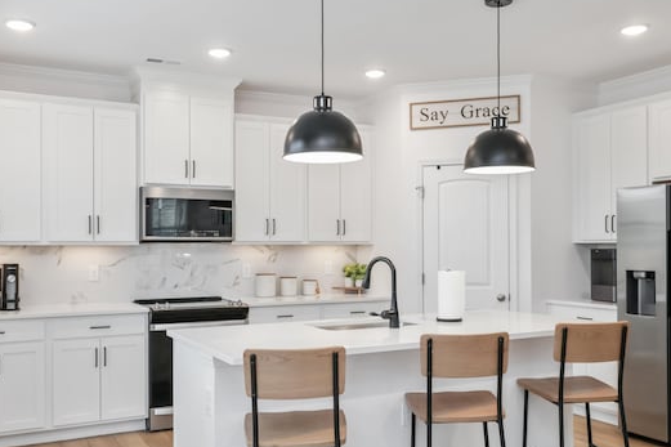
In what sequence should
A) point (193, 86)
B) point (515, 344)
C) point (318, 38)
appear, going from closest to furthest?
1. point (515, 344)
2. point (318, 38)
3. point (193, 86)

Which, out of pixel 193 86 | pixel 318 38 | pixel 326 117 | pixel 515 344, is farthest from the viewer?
pixel 193 86

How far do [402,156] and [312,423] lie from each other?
321 cm

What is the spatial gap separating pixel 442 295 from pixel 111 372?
245 centimetres

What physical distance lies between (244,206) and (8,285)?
1845 millimetres

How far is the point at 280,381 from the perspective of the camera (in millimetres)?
2622

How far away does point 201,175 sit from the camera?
17.2 ft

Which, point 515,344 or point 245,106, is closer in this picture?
point 515,344

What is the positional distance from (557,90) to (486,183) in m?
0.94

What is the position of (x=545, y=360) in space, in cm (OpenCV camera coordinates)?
(118, 77, 381)

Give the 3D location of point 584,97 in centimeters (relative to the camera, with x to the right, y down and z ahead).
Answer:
(205, -104, 563)

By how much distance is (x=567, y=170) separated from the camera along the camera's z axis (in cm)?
554

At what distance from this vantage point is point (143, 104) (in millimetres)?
5042

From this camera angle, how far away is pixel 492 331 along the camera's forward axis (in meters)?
3.40

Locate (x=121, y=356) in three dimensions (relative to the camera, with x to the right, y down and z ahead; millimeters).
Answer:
(-1518, 942, 4756)

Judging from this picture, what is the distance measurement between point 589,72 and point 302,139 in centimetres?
319

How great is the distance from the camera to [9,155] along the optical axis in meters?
4.68

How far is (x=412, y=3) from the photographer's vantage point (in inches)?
150

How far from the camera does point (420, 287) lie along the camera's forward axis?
5562 mm

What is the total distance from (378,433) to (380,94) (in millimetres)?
3403

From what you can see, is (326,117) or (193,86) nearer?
(326,117)

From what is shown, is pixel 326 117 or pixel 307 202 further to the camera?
pixel 307 202

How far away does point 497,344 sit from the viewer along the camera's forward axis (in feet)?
9.90
